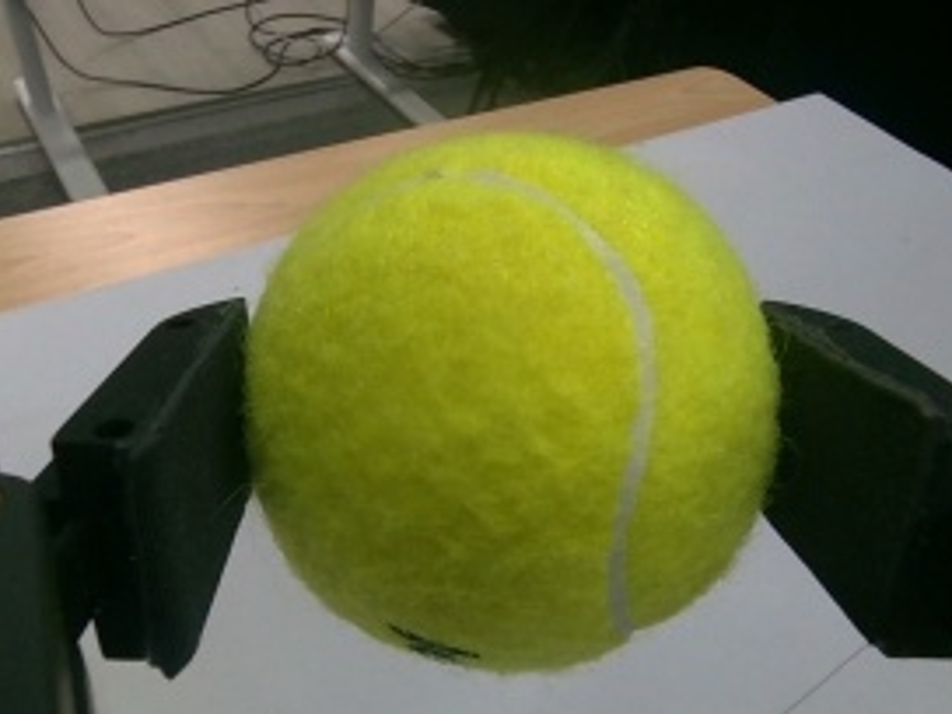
From the image, the width of the tennis ball at (x=509, y=365) is estimated at 66 mm.
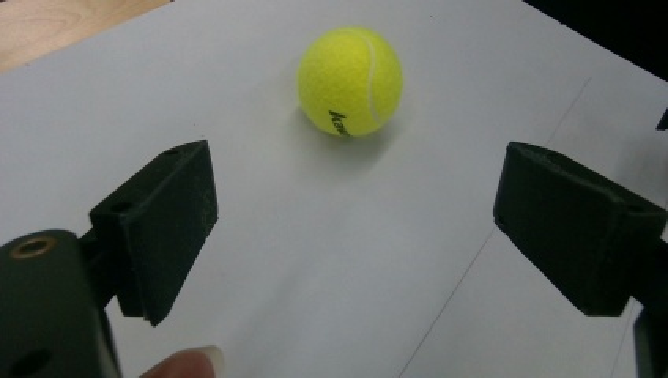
From the image, the width of the fuzzy yellow tennis ball at (x=348, y=74) is estimated at 61 mm.
